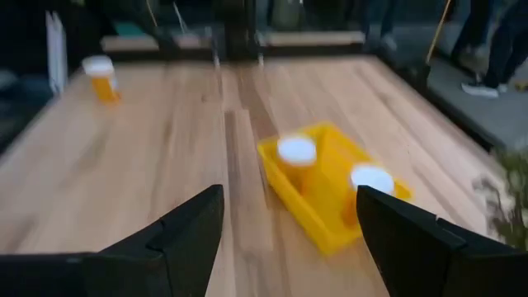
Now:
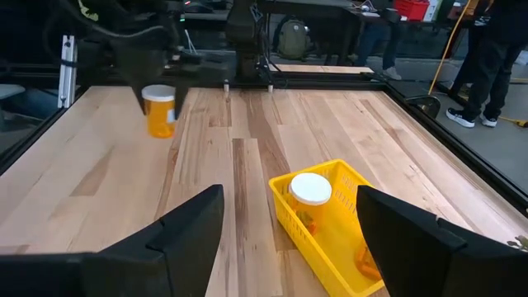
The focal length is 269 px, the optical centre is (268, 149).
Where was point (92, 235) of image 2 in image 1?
[96, 206]
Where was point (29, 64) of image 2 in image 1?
[17, 50]
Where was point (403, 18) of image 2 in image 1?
out of view
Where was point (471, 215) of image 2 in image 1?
[454, 170]
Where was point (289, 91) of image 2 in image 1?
[280, 62]
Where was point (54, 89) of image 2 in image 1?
[44, 73]
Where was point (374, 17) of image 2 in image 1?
out of view
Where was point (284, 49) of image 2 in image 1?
[278, 20]
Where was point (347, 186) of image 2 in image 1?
[334, 149]
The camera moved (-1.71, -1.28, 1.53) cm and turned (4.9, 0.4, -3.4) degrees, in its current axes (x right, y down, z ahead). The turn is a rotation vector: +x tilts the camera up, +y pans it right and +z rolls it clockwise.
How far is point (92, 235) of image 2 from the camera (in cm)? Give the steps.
In image 1: (96, 206)
Lens distortion: small
With the camera's turn undone = (96, 206) rotated by (-4.9, -0.4, 3.4) degrees = (86, 220)
Parallax in y = 220 - 235 = -15 px
Pixels from centre = 220 - 149 = 71 px
Depth = (focal length · move down - pixels from centre · move ahead) / parallax = (269 · (-1.28) - 71 · 1.53) / (-15) = (-344.32 - 108.63) / (-15) = -452.95 / (-15) = 30.2 cm
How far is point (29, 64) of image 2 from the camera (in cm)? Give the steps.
In image 1: (17, 50)
Lens distortion: small
With the camera's turn undone = (17, 50) rotated by (-4.9, -0.4, 3.4) degrees = (26, 61)
Parallax in x = 26 - 29 = -3 px, too small to triangulate
Depth by eye ≈ 62.1 cm
